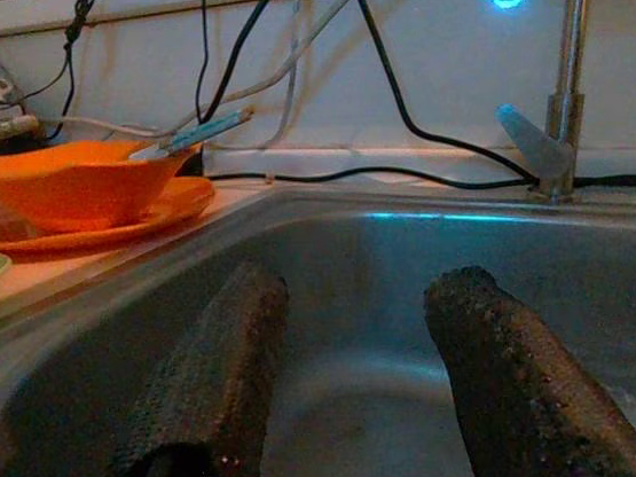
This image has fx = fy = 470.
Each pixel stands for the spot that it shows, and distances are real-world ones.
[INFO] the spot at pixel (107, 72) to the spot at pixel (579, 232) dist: 564 millimetres.
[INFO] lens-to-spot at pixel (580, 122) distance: 366 millimetres.
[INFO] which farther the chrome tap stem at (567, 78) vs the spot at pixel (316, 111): The spot at pixel (316, 111).
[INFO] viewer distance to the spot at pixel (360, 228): 387 millimetres.
